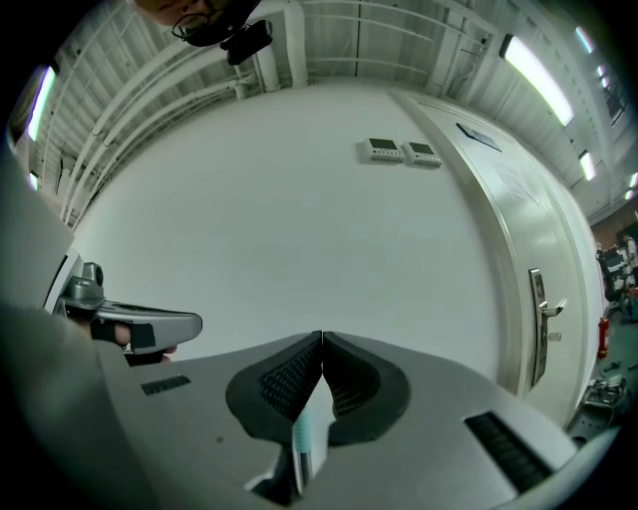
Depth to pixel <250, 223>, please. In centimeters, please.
26.7 cm
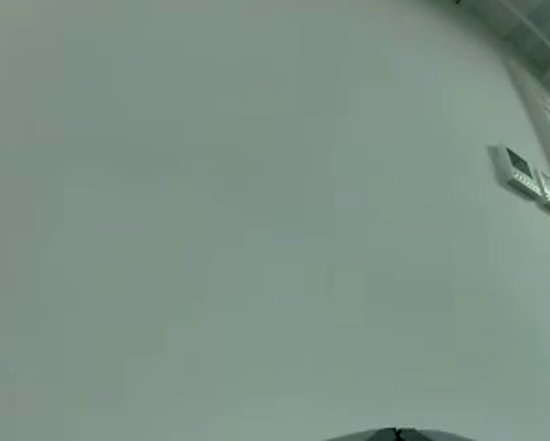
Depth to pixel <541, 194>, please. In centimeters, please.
36.1 cm
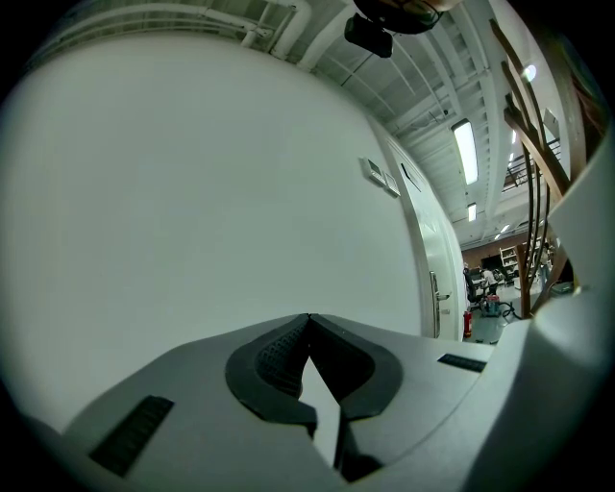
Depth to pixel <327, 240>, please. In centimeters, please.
24.6 cm
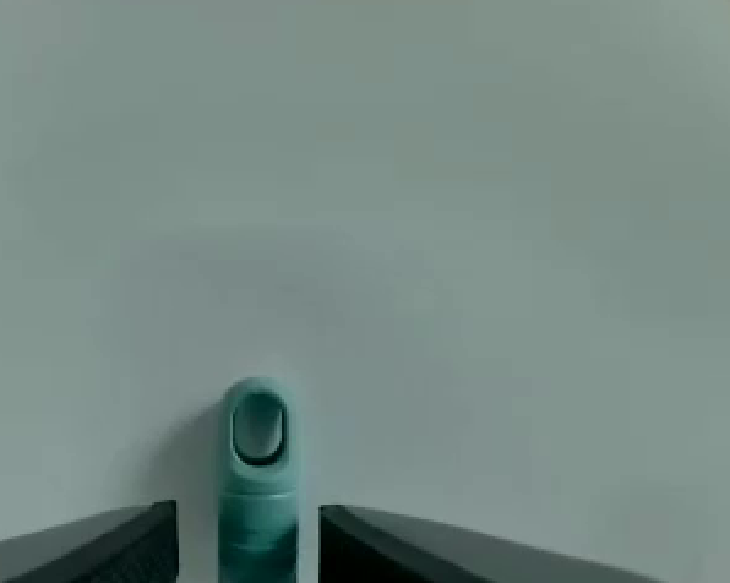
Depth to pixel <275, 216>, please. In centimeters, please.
11.9 cm
